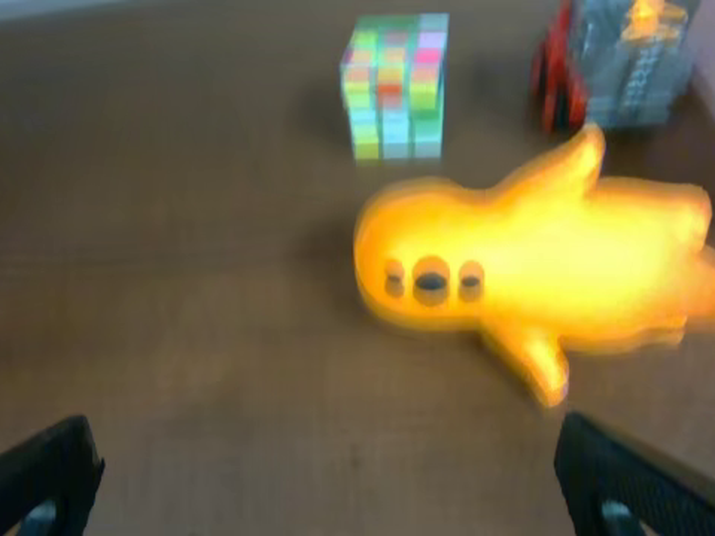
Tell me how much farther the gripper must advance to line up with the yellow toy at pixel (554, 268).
~9.4 cm.

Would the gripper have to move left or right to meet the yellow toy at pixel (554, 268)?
Right.

